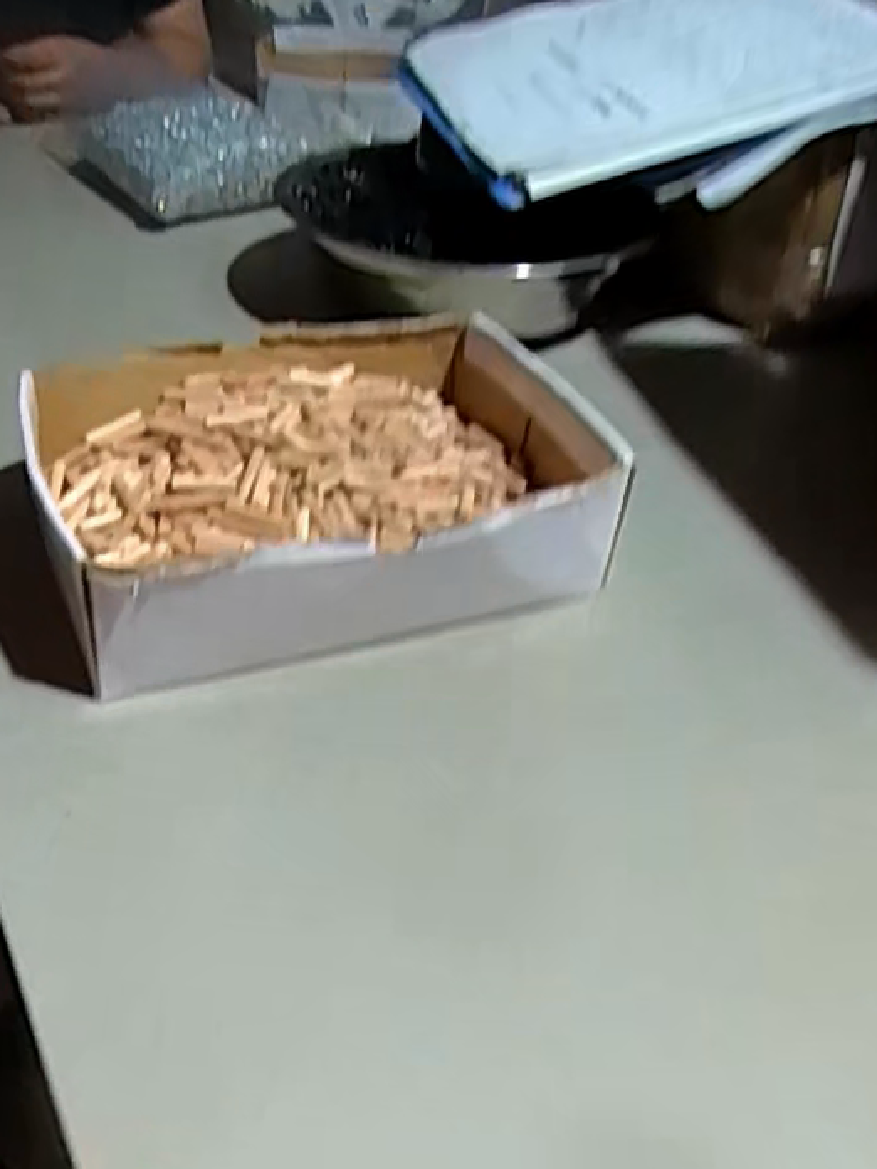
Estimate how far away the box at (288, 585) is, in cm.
50.1
